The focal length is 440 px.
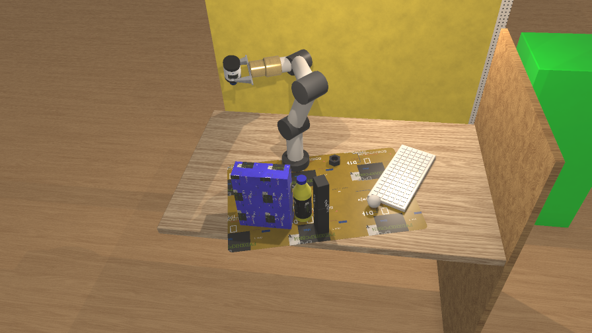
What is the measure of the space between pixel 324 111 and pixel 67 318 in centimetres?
160.1

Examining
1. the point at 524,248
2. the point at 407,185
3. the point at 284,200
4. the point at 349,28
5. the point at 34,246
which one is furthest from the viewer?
the point at 34,246

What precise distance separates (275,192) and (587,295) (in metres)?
1.782

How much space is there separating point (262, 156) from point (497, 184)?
0.808 metres

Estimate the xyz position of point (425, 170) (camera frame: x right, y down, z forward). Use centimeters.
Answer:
(45.1, 1.5, 154.6)

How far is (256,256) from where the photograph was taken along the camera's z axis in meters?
2.394

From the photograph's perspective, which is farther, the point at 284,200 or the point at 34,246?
the point at 34,246

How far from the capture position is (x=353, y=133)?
5.694ft

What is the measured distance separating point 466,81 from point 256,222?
3.444 ft

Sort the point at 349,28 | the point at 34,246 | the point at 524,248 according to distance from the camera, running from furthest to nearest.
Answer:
1. the point at 34,246
2. the point at 524,248
3. the point at 349,28

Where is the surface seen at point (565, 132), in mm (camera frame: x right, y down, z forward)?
(1233, -156, 2035)

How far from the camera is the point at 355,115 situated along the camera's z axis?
78.52 inches

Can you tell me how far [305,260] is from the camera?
2361 mm

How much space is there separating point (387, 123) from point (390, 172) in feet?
0.995

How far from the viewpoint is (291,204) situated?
1369 mm

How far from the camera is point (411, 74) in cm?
181.8

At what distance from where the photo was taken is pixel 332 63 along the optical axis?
1837 millimetres

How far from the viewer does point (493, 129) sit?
1.496m

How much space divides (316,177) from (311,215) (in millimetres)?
206

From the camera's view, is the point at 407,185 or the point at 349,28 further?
the point at 349,28

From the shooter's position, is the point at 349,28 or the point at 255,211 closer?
the point at 255,211

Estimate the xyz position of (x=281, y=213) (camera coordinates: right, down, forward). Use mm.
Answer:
(-45, 142, 1350)

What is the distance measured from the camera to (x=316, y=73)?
1318 millimetres
